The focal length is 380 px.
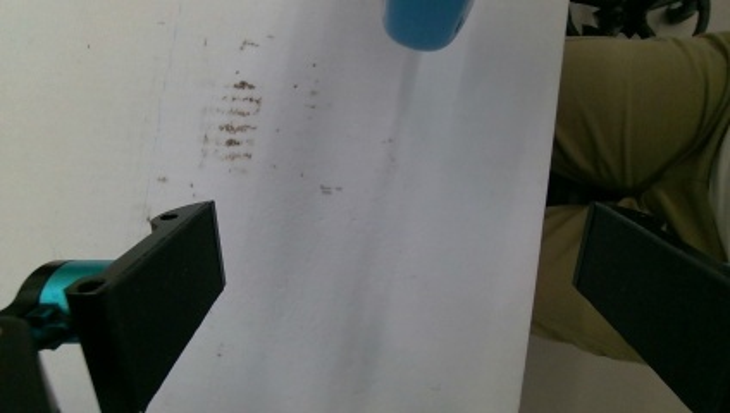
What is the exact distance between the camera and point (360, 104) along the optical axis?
28.4 centimetres

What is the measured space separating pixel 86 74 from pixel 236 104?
0.123 m

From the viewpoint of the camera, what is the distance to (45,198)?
285 mm

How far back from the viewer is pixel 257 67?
0.288 meters

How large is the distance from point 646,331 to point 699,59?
1.540ft

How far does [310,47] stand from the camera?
288 mm

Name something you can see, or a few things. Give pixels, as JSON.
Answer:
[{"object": "bottle", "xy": [426, 21]}]

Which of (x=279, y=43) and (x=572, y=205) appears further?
(x=572, y=205)

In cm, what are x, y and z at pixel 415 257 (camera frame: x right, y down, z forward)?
(3.7, 3.7, 27.5)

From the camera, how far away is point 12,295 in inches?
11.02

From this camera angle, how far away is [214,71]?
0.289m

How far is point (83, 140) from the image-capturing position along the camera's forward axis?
28.7 cm

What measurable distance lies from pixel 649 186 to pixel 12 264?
2.034 ft

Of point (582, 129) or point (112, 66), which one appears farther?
point (582, 129)

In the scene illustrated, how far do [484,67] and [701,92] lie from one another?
10.98 inches

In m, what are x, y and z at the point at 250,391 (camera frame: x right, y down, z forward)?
(-0.084, 0.135, 0.271)

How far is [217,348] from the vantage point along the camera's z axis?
27.4 centimetres

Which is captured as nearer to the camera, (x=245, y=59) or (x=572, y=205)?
(x=245, y=59)
